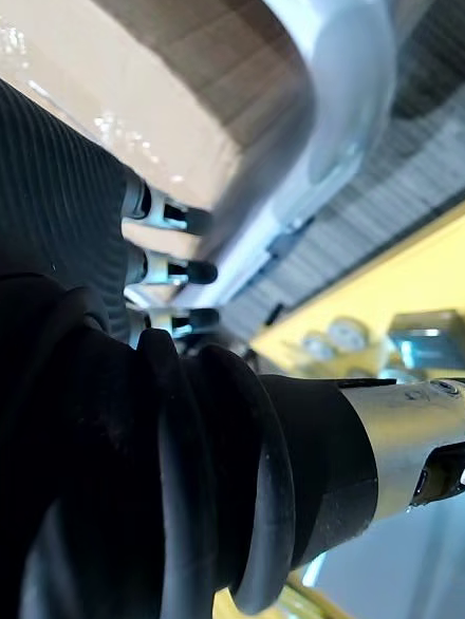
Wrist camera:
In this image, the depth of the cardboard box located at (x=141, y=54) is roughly 15 cm.
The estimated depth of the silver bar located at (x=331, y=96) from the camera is 13 cm.
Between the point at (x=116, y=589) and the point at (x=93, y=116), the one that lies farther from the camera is the point at (x=93, y=116).
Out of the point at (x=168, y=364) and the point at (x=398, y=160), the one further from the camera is the point at (x=398, y=160).
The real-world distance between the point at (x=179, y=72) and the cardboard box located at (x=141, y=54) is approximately 2 cm.
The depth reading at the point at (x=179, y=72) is 15 cm.
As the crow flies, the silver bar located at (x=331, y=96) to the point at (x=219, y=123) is 5 cm.
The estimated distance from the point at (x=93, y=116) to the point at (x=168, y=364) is 18 cm.
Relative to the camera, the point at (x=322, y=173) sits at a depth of 15 cm.
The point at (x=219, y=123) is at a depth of 15 cm.
